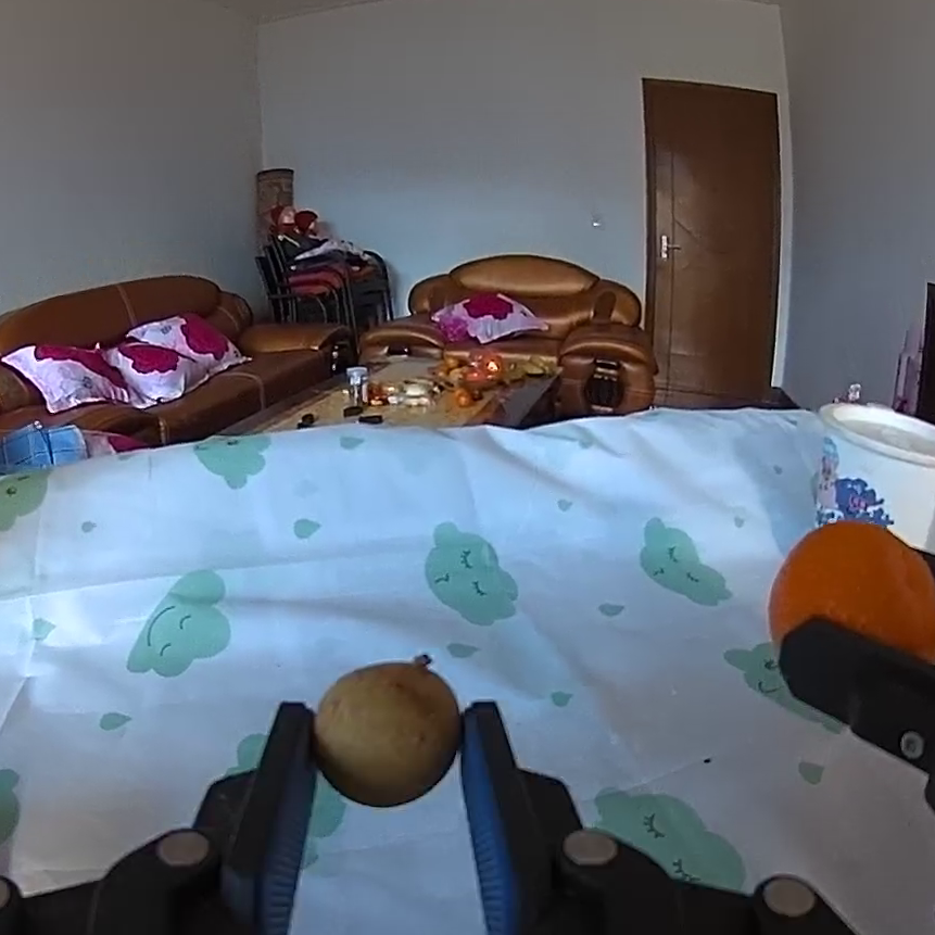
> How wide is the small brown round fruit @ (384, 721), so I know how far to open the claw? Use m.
It's about 0.024 m across.
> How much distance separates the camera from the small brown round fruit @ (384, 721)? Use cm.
Approximately 10.6 cm.
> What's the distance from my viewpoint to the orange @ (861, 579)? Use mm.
The orange @ (861, 579) sits about 114 mm away.
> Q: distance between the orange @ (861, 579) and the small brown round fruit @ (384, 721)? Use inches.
About 4.0 in.
